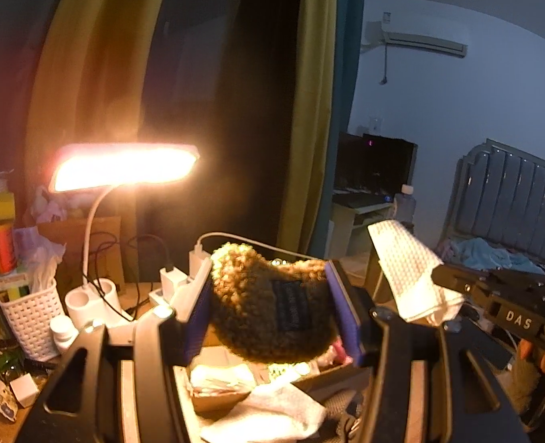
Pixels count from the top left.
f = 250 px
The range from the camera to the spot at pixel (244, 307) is 0.09 m.
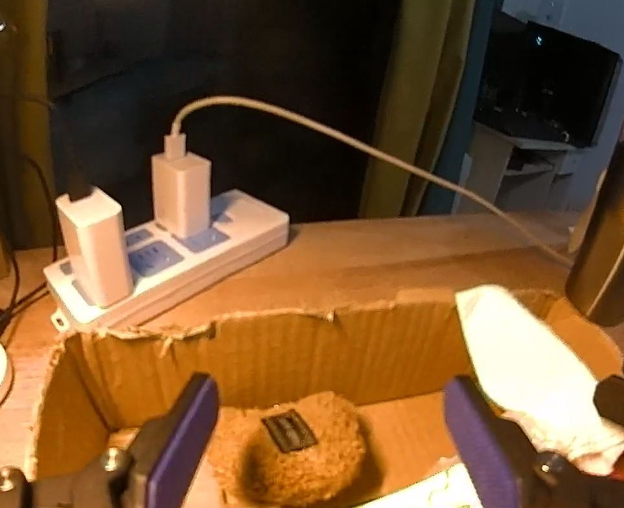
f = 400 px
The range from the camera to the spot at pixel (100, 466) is 0.07 m.
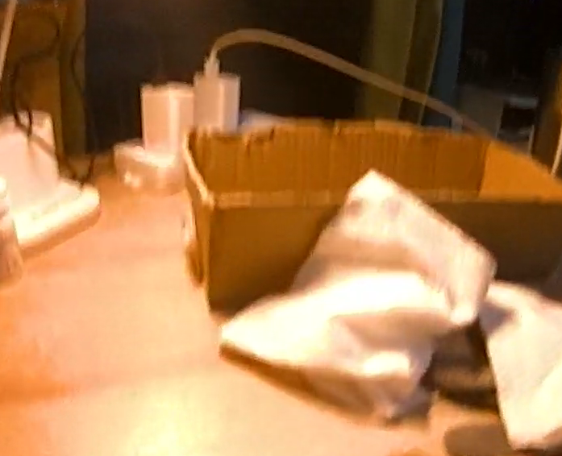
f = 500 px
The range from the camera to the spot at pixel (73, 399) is 0.20 m.
